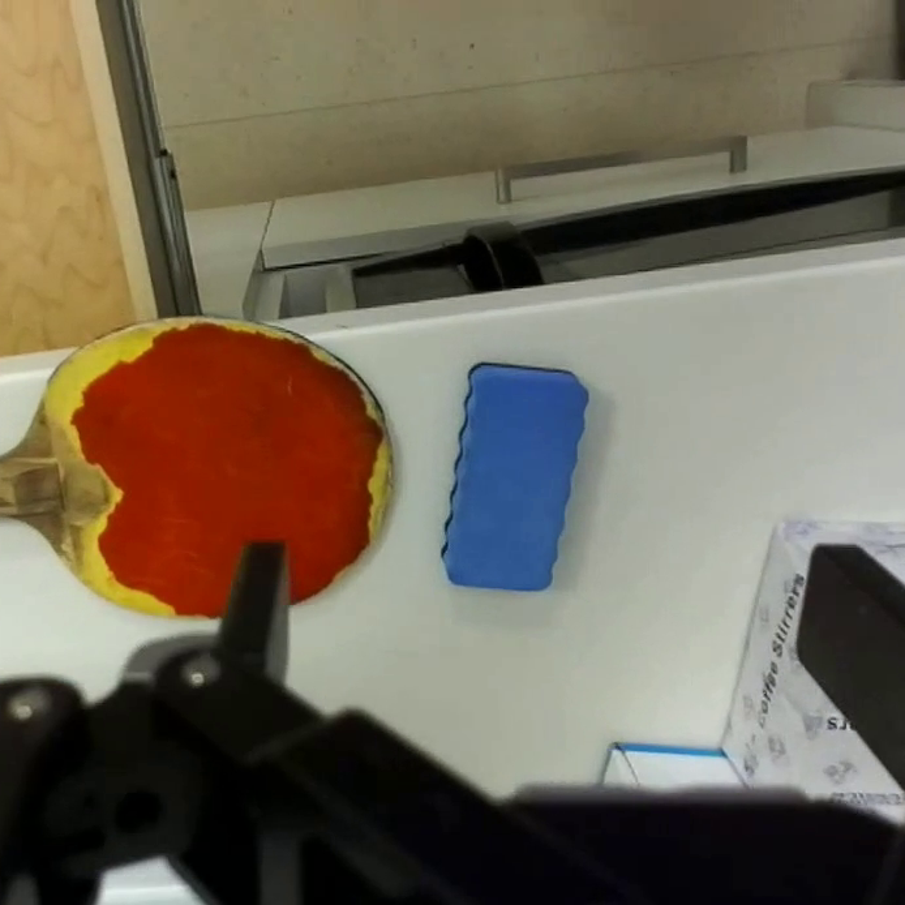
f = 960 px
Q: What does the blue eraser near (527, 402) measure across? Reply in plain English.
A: The real width of the blue eraser near (527, 402) is roughly 5.5 centimeters.
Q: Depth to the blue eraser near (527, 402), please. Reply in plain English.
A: Seen from the camera, the blue eraser near (527, 402) lies at a depth of 43.3 centimeters.
